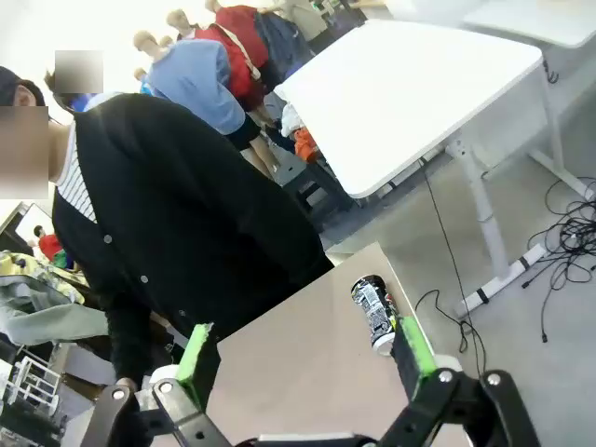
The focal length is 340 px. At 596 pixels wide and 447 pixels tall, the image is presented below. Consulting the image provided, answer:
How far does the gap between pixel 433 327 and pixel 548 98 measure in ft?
3.450

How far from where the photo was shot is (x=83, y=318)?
1.047m

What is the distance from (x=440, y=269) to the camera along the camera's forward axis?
142.5cm

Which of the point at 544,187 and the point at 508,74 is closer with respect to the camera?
the point at 508,74

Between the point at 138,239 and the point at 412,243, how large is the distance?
1.386m

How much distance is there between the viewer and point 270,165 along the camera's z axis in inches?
82.08

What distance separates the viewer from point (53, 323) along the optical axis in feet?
3.055

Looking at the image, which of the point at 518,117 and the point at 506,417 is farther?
the point at 518,117

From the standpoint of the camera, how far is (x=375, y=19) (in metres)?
1.410

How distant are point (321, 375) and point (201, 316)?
0.295m

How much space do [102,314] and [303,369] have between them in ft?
3.373

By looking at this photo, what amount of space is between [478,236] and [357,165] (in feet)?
3.149

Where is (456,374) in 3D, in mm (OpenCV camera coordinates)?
(52, 47, 94)

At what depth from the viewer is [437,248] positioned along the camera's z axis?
1.508 m

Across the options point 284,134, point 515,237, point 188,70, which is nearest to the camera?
point 515,237

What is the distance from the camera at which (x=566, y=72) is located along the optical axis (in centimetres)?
116.3

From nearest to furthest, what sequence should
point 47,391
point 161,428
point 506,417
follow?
point 506,417 → point 161,428 → point 47,391

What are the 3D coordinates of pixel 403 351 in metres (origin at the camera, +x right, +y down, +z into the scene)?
(0.041, 0.046, 0.119)

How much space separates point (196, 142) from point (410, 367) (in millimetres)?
504

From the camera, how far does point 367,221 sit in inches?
76.55

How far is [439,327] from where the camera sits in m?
1.264

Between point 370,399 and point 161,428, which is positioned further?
point 370,399

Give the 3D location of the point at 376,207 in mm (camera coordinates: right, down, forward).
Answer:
(472, -142, 1962)
